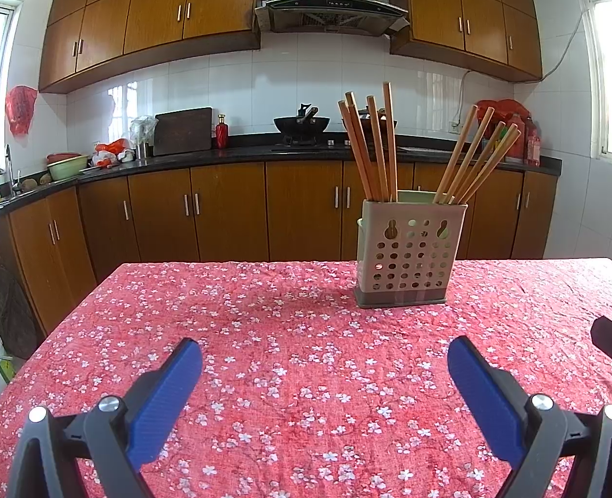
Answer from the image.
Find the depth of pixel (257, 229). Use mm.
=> about 1501 millimetres
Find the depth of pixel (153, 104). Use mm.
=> about 1725 millimetres
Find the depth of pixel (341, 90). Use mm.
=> about 1782 millimetres
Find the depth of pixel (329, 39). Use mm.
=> about 1644 millimetres
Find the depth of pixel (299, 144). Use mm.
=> about 1577 millimetres
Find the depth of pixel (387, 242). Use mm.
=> about 345 millimetres
